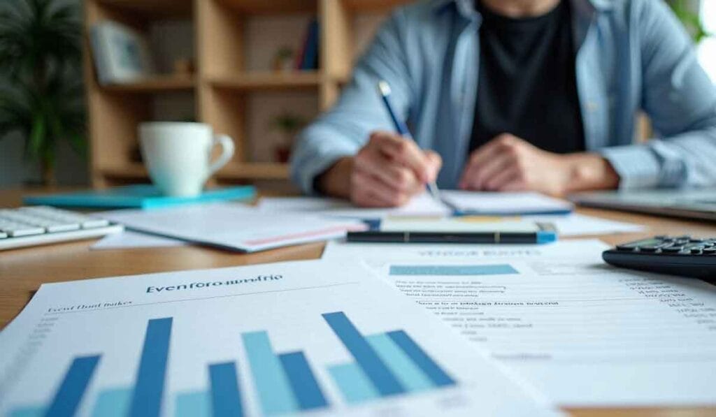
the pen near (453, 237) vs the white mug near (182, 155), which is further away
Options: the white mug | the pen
the white mug

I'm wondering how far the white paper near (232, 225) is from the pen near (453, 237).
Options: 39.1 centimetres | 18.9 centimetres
18.9 centimetres

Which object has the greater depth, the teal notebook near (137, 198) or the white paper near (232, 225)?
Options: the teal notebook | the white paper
the teal notebook

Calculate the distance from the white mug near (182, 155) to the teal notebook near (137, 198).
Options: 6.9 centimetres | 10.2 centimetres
6.9 centimetres

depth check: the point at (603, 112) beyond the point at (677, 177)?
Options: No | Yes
Yes

